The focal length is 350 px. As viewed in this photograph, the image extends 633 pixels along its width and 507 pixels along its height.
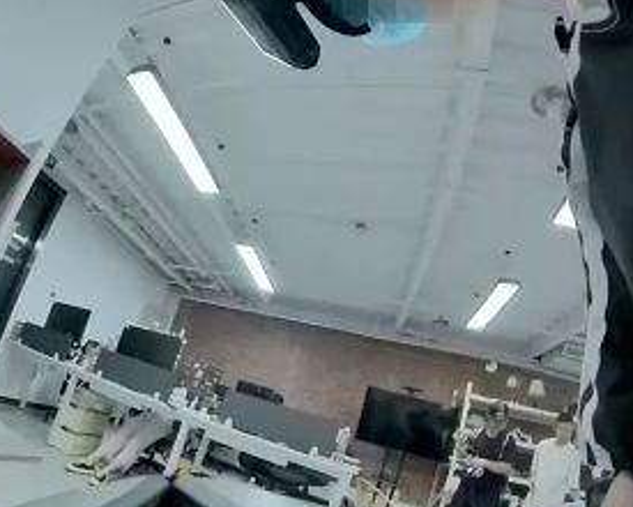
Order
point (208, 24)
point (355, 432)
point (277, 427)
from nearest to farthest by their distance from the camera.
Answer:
1. point (208, 24)
2. point (277, 427)
3. point (355, 432)

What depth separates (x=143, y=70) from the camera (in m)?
1.710

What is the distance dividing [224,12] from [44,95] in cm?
148.5

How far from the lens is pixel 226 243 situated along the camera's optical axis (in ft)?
14.066

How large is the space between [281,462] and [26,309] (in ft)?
10.064

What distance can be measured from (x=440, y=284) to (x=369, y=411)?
175.2cm

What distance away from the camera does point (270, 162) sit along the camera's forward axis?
9.719ft

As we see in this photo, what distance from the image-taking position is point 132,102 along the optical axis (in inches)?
89.49

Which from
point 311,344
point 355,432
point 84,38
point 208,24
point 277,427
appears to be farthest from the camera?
point 311,344

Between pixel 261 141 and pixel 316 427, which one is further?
pixel 261 141

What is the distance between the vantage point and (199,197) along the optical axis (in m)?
3.506

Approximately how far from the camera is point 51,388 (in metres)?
3.039

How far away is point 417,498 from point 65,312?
4710mm

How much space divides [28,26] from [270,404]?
2321 millimetres

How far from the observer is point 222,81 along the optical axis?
2.272 m

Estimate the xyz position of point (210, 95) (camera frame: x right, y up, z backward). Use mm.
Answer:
(-679, 1156, -2382)

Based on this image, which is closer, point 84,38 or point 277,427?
point 84,38

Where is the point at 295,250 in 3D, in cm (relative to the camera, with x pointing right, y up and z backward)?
(-23.5, 4.2, -419.4)

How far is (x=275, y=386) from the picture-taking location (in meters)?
4.637

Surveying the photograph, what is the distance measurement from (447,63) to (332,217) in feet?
5.890

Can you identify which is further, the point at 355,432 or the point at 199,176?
the point at 355,432

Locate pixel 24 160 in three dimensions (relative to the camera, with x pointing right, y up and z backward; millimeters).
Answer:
(-632, 249, -598)

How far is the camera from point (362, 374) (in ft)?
15.611
